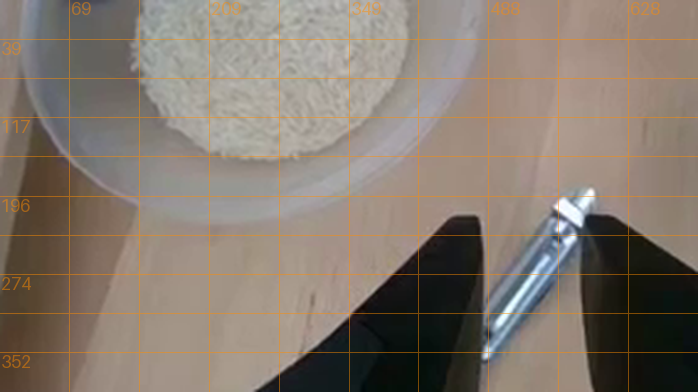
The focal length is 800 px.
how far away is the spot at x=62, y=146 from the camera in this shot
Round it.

About 26 cm.

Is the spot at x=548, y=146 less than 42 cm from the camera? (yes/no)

Yes.

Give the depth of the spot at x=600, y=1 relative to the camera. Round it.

About 29 cm.

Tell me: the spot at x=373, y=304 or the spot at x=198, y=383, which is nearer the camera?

The spot at x=373, y=304.

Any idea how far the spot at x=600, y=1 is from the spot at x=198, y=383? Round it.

About 20 cm.

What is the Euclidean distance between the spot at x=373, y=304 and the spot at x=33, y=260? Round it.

About 26 cm.

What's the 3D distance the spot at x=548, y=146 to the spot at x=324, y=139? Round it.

About 8 cm.

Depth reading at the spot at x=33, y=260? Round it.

About 31 cm.

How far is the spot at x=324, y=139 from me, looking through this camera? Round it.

About 29 cm.

